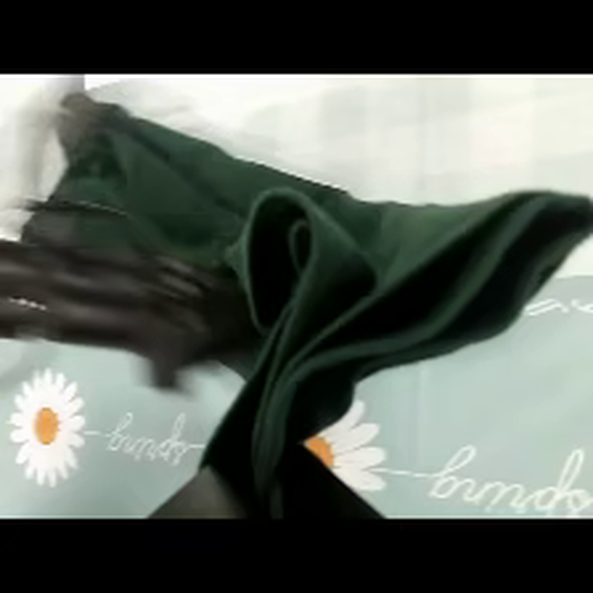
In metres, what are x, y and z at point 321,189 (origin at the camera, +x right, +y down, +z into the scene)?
(0.049, -0.108, 0.465)

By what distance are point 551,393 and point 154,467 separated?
33.1cm

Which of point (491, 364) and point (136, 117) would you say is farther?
point (136, 117)

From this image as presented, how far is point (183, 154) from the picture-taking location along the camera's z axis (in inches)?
20.29

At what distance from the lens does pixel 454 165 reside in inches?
16.79

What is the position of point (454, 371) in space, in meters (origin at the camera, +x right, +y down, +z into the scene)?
(0.135, 0.029, 0.417)

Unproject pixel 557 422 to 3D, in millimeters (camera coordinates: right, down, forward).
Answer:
(187, 58, 381)

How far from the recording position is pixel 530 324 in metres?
0.39

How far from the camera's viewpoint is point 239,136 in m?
0.53

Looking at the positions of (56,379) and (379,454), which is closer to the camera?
(379,454)

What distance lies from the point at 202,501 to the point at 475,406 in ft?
1.03

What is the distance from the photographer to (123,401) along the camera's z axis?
1.879 ft

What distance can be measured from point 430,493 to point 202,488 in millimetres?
309

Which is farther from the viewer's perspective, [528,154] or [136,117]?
[136,117]

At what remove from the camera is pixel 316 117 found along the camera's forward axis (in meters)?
0.49

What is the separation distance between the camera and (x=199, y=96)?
21.86 inches

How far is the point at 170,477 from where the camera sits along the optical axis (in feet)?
1.74

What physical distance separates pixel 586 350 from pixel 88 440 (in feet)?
1.44

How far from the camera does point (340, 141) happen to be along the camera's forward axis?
0.47m

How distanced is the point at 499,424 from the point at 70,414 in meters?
0.41

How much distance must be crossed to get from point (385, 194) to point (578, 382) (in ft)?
0.61
